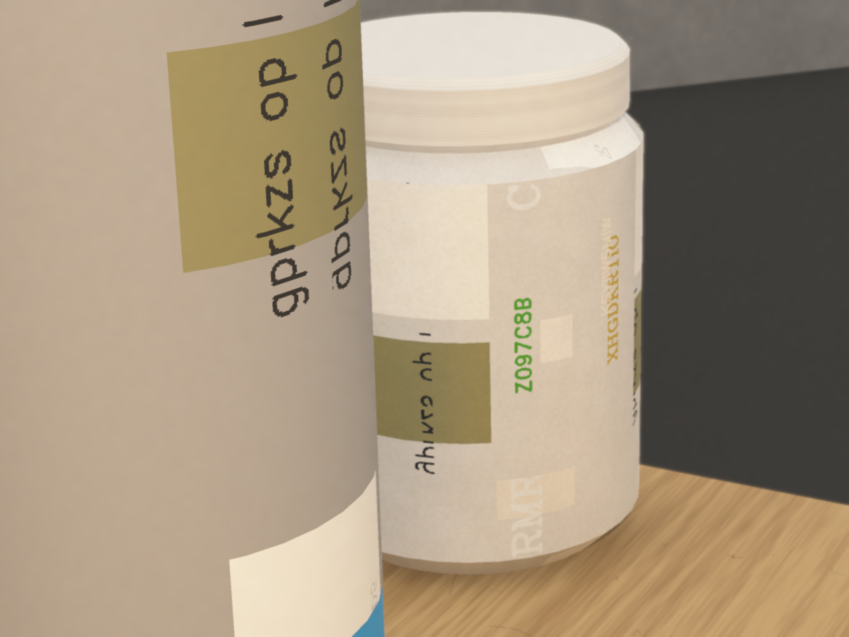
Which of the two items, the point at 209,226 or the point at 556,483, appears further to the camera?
the point at 556,483

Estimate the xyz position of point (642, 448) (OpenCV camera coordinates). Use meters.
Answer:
(0.268, 0.160, 2.334)

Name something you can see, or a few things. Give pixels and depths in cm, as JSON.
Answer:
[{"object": "jar", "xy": [502, 286], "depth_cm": 37.7}]

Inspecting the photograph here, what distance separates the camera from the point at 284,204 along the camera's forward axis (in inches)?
10.58

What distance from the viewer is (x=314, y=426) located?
28.3 cm

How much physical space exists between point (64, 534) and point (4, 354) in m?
0.03

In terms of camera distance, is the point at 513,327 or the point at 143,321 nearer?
the point at 143,321

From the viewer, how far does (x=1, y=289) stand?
263mm

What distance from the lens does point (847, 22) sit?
419.6 centimetres

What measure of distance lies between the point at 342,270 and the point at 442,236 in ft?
0.30

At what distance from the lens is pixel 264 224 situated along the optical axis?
0.875ft

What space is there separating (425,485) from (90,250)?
0.15 m

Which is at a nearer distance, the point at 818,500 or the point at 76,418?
the point at 76,418

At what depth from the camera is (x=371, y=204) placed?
37.6cm

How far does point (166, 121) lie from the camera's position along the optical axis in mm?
255

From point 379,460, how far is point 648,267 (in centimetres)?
260.6

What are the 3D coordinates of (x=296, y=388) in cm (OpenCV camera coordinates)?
(-1.9, 1.0, 27.9)

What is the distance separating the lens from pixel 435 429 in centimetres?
38.8
